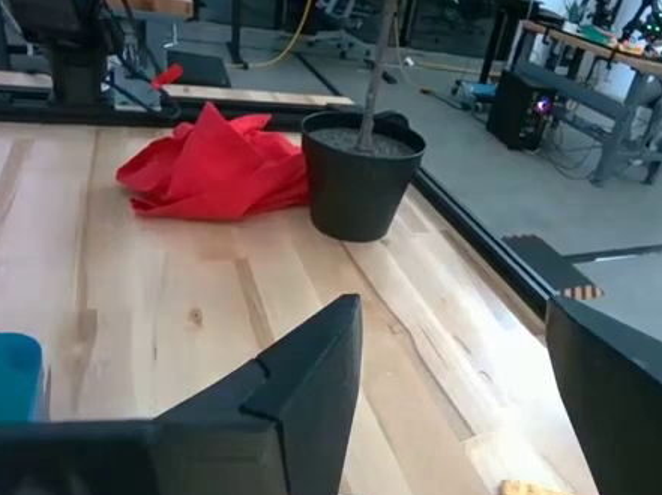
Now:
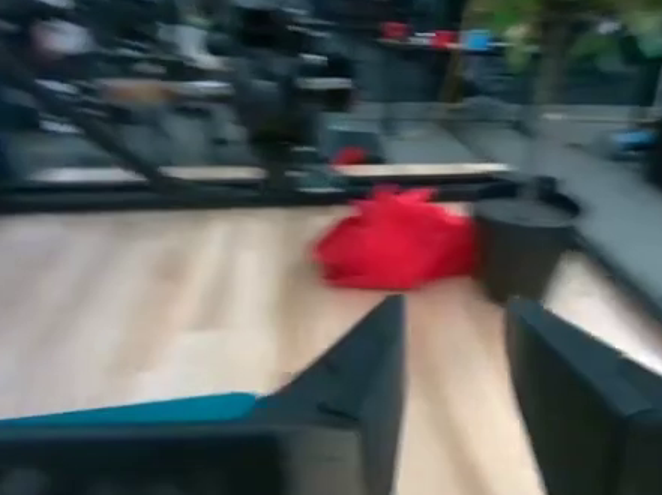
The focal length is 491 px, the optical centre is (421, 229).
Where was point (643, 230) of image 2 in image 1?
[486, 177]
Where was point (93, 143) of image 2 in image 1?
out of view
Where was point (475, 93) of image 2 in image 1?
[334, 28]
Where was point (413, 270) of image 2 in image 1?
[239, 201]
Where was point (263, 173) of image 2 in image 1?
[50, 81]
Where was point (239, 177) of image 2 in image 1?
[20, 85]
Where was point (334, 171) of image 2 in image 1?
[152, 89]
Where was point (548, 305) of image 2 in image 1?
[383, 239]
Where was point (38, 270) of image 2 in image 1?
out of view
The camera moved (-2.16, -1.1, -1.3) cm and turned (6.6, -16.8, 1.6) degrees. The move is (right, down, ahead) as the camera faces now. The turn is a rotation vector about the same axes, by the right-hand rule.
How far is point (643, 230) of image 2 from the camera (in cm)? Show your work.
In image 1: (486, 177)
Lens distortion: small
Without the rotation = (486, 177) rotated by (-6.6, 16.8, -1.6) degrees = (641, 228)
Shift in x = 641 − 643 = -2 px, too small to triangulate
Depth by eye ≈ 278.9 cm
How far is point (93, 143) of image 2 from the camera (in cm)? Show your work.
In image 1: out of view, so can't triangulate
Depth by eye ≈ 60.4 cm
